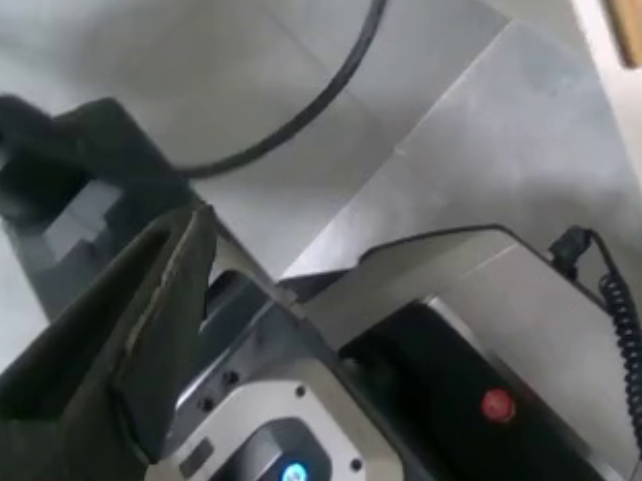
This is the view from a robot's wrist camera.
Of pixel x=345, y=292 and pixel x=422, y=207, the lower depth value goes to pixel x=345, y=292.
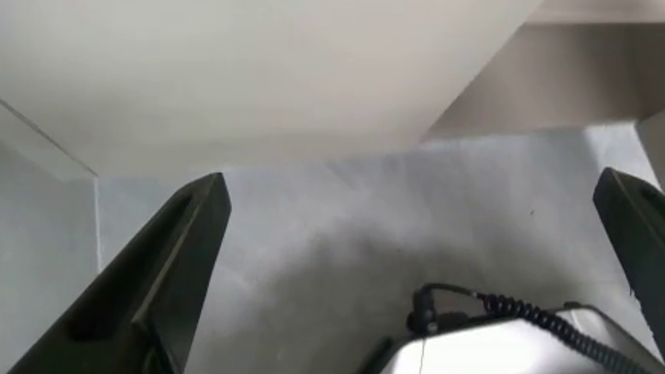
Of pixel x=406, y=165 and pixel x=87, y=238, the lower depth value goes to pixel x=87, y=238.
